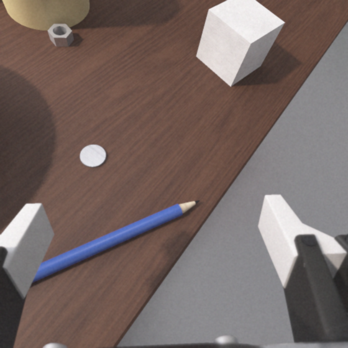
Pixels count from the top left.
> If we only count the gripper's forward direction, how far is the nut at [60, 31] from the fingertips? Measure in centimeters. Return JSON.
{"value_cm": 21.3}
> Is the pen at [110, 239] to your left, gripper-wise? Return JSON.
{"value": true}
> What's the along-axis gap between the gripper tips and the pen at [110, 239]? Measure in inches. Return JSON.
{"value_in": 1.5}
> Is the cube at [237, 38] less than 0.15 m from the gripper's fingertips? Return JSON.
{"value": false}
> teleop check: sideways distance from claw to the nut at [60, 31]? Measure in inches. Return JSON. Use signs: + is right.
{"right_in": -3.8}
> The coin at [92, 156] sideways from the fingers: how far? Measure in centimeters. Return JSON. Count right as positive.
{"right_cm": -5.4}
